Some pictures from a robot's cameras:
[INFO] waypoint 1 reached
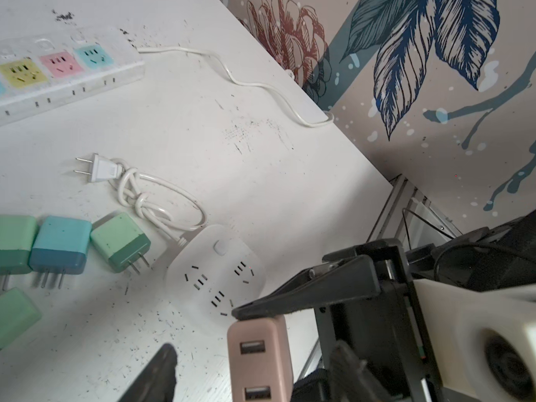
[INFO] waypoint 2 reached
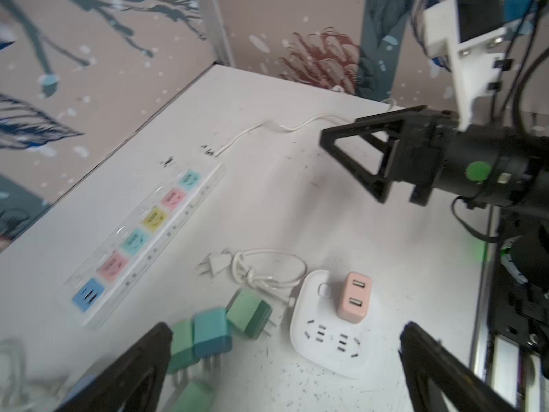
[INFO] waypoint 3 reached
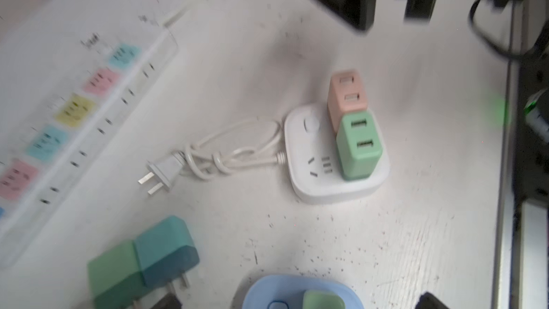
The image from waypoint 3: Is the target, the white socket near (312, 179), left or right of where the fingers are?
right
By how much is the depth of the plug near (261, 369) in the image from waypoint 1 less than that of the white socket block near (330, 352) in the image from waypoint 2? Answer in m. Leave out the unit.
0.136
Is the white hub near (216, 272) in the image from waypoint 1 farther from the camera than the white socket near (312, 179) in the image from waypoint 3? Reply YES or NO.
YES
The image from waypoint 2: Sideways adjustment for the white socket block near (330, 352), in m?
0.054 to the right
